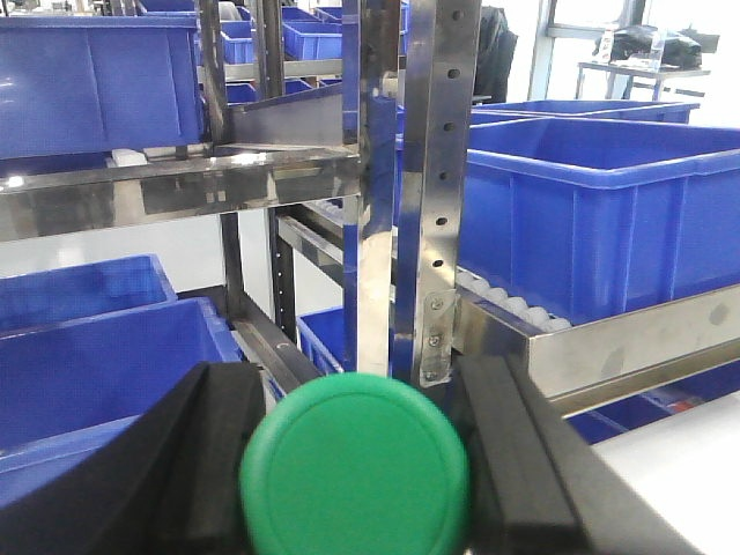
- From this vantage point, how far off is the green button at <355, 464>, in cm? A rough figure will do. Return JSON.
- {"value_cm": 9}
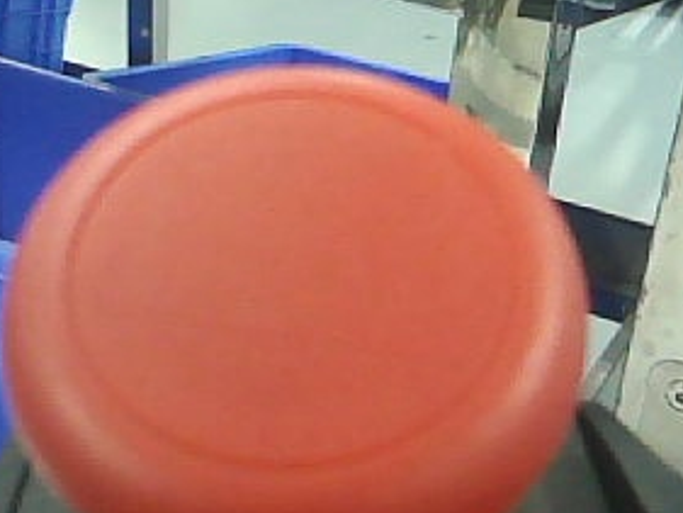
- From this vantage point, how far off is the spot at pixel <103, 504>, in cm? A rough figure will do. Return JSON.
- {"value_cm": 7}
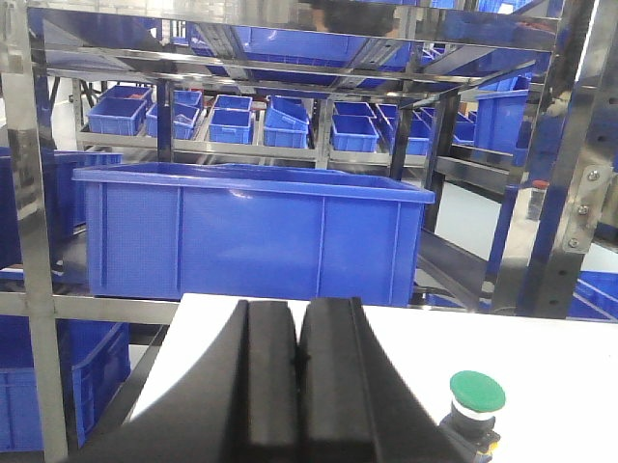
- From this vantage point, how far off is the blue bin at <251, 236>, in cm? A rough figure will do. Return JSON.
- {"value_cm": 62}
